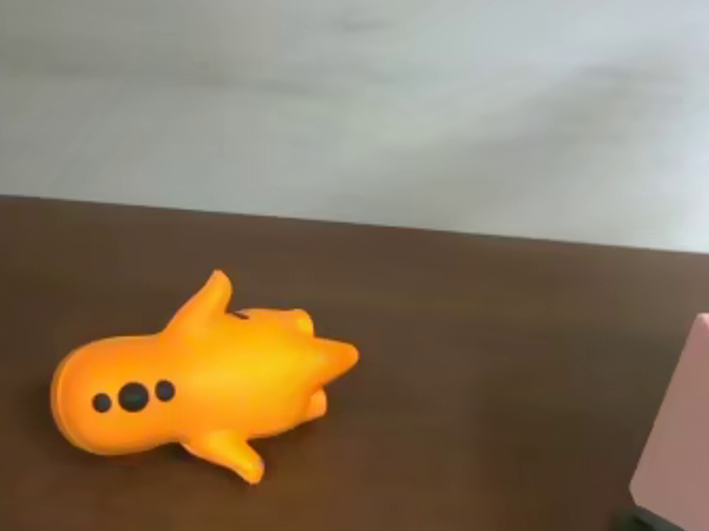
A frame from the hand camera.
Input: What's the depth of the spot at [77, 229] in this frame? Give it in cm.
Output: Somewhere near 57.5 centimetres.
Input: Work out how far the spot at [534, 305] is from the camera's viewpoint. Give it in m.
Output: The depth is 0.517 metres.
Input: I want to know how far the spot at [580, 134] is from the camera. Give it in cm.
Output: The depth is 58.6 centimetres.
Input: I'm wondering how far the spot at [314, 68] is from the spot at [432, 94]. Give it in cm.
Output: ~9.8 centimetres
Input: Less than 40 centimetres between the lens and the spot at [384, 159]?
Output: no
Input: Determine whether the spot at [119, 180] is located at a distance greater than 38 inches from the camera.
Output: no
